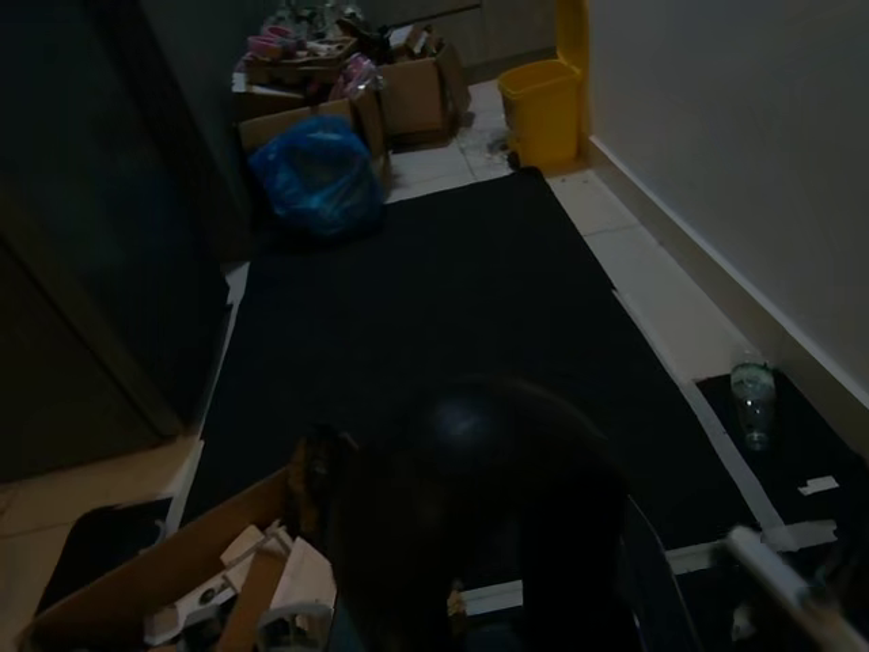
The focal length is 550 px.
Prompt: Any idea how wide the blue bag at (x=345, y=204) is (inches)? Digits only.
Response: 11.6

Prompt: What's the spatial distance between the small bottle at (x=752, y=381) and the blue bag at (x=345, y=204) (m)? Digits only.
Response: 1.070

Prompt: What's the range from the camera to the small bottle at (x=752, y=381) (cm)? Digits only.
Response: 88.3

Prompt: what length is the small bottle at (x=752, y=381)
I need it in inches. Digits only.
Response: 5.7

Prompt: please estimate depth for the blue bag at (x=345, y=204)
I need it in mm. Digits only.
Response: 1512

